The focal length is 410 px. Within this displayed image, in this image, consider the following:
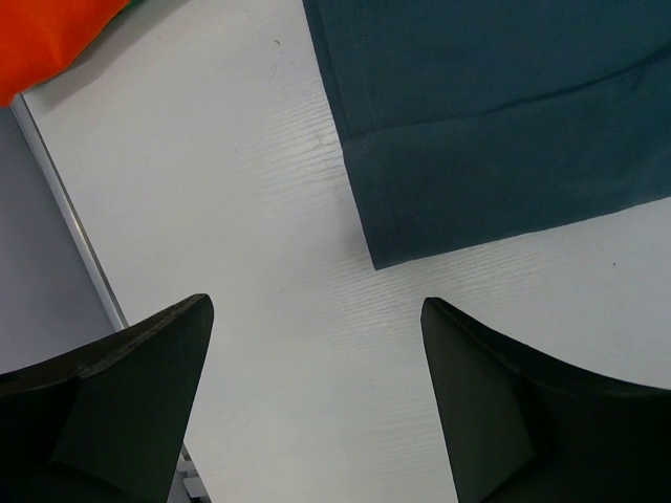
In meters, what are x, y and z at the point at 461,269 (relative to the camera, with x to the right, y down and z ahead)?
(0.086, 0.008, 0.271)

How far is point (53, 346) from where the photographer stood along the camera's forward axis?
1.044 feet

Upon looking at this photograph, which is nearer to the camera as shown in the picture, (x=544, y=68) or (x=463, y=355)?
(x=463, y=355)

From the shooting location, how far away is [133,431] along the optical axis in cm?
9.4

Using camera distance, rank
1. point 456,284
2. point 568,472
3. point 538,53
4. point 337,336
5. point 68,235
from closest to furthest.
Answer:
point 568,472 → point 538,53 → point 456,284 → point 337,336 → point 68,235

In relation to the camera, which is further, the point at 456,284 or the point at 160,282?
the point at 160,282

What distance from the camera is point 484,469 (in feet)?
0.301

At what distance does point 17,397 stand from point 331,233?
0.230 m

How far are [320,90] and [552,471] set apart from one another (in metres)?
0.243

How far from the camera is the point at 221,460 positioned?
35.1 cm

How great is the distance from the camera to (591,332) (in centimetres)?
26.5

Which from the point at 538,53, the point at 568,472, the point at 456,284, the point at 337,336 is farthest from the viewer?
the point at 337,336

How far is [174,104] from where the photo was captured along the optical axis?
0.279m

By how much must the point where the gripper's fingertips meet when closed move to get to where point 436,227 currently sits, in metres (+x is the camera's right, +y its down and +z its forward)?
(0.071, -0.036, 0.107)

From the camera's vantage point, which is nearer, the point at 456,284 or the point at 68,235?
the point at 456,284

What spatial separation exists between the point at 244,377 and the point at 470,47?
278 mm

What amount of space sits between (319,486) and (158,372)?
28.4 cm

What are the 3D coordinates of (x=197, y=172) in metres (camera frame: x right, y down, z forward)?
(-0.095, -0.060, 0.289)

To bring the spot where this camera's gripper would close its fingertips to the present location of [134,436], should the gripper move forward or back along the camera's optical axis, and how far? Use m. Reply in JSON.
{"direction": "back", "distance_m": 0.056}

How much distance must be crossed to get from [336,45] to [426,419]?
0.869ft

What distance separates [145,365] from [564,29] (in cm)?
26.3

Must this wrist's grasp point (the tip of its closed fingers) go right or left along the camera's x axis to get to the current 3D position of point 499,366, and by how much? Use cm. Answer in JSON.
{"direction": "right", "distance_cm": 4.0}

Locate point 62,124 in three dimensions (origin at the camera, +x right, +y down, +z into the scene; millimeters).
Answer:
(-198, -99, 298)

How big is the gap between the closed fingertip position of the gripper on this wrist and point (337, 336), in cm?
15.7

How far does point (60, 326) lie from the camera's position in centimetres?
32.6

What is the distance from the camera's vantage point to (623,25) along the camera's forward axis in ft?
0.717

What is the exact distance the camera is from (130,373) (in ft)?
0.301
